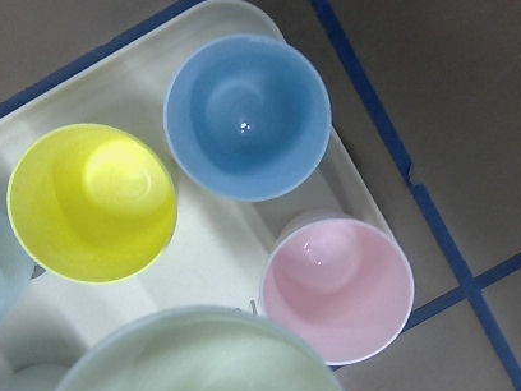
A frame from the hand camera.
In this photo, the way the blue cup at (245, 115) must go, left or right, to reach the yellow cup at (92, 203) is left.
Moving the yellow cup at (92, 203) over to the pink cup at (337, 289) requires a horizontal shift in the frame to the right.
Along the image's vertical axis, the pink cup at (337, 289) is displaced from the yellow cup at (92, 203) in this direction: down.
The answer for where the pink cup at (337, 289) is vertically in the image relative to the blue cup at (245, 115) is down.
